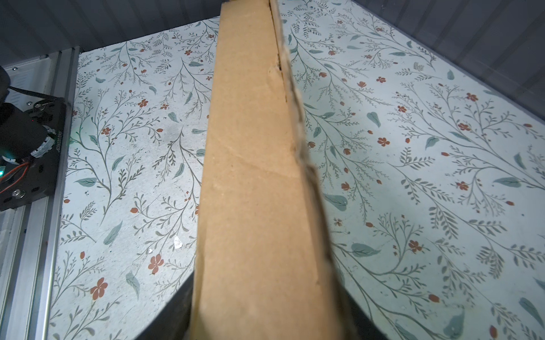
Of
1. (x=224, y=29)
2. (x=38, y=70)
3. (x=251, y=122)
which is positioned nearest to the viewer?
(x=251, y=122)

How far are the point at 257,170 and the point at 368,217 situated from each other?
8.26 inches

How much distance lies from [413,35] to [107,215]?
70.3 cm

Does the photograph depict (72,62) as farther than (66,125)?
Yes

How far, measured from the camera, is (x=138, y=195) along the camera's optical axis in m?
0.261

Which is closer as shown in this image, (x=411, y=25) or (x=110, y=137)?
(x=110, y=137)

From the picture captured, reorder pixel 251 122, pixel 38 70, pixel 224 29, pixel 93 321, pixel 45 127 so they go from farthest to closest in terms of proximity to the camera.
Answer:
pixel 38 70 → pixel 45 127 → pixel 93 321 → pixel 224 29 → pixel 251 122

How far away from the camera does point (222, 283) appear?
7.2 cm

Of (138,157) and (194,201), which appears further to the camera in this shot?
(138,157)

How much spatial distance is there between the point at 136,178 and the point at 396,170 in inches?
14.88

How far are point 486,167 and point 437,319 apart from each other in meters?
0.210

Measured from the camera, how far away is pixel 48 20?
0.394 metres

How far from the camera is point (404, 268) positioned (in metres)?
0.223

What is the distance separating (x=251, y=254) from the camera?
76 mm

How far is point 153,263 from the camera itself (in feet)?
0.726

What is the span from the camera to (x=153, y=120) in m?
0.328

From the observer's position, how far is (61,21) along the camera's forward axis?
405mm

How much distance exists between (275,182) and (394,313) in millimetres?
211

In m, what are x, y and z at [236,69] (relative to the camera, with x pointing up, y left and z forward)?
(0.064, 0.025, 0.127)

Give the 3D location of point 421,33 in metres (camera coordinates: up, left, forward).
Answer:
(0.297, -0.343, 0.457)

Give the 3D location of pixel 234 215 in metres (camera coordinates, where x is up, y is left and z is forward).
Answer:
(-0.019, 0.017, 0.083)

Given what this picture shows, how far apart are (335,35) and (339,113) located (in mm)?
236

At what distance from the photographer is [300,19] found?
1.599 ft
